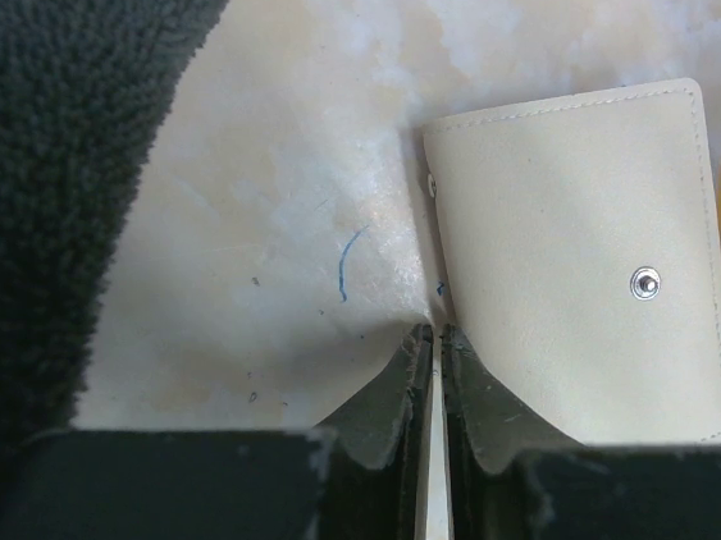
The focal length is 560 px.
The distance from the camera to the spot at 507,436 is 77 mm.
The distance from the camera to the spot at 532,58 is 158 mm.
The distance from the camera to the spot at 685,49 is 173 mm.
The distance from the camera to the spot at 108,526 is 33 mm.
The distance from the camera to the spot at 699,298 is 140 mm.
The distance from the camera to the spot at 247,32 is 139 mm.
